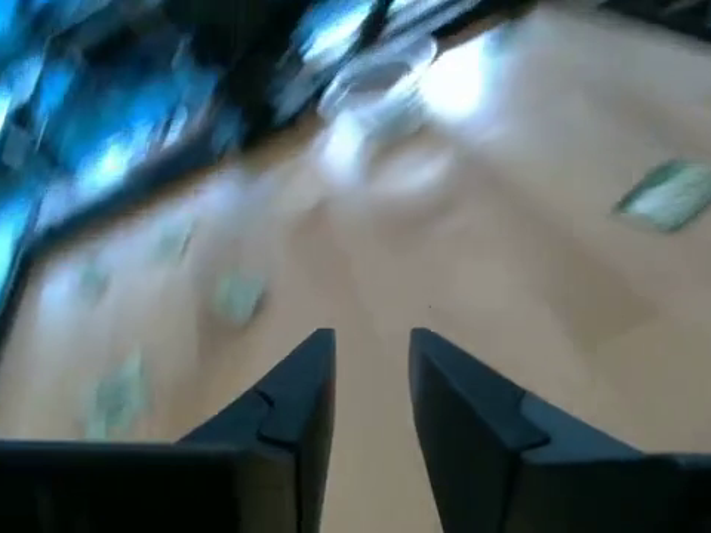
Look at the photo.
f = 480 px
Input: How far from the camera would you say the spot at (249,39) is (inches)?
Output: about 21.0 in
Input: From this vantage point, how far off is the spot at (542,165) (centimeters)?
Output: about 38.4 cm
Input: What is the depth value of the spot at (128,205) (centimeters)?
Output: about 60.2 cm
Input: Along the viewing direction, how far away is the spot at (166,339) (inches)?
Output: about 15.6 in
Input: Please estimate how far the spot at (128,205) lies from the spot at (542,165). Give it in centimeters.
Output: about 49.2 cm
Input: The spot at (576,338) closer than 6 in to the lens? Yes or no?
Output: no
